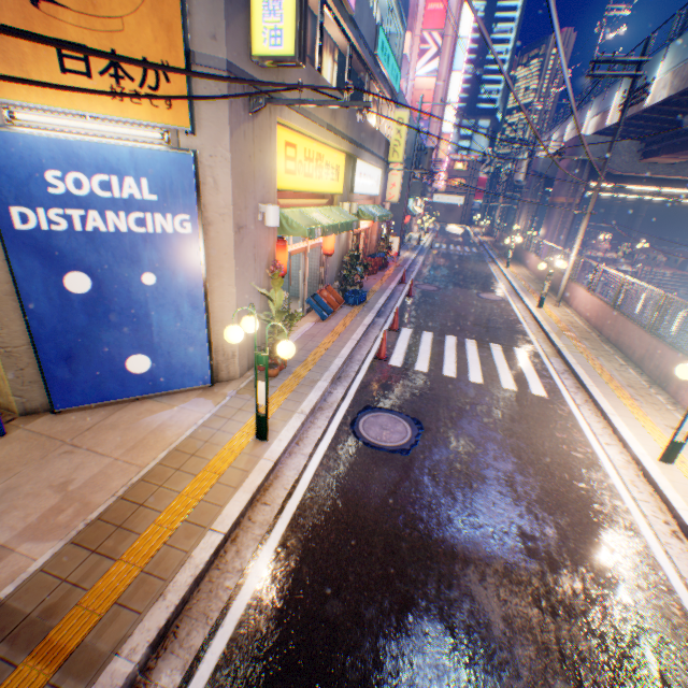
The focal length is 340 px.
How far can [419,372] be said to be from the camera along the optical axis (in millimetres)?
9328

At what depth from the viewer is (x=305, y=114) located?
8.46 m

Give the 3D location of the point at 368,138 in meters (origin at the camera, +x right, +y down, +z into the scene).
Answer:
(1.01, -8.58, 14.34)

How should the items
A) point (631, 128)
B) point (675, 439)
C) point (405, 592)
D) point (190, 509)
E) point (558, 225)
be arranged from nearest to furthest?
point (405, 592), point (190, 509), point (675, 439), point (631, 128), point (558, 225)

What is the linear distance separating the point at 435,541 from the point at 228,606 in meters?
2.72

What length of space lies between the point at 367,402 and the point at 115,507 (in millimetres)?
4854

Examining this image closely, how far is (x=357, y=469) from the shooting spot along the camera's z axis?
5.86 meters

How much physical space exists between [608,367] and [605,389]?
6.02 feet

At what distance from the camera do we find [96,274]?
5.57 m

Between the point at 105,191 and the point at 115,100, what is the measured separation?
125 centimetres

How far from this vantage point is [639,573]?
4574 mm

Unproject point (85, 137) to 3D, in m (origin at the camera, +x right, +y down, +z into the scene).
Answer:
(-3.68, -2.94, 4.89)

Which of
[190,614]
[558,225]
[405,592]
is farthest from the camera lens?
[558,225]

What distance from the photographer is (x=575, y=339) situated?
12266 millimetres

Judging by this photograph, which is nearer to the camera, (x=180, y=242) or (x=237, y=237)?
(x=180, y=242)

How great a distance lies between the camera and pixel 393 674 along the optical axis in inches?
133

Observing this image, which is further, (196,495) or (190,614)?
(196,495)

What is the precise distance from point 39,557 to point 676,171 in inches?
1430

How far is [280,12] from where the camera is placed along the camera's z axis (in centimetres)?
565

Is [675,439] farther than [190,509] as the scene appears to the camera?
Yes

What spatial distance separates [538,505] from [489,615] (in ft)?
7.06

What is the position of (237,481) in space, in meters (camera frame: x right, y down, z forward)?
(-1.60, 2.05, 5.14)

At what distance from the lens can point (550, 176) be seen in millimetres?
37375
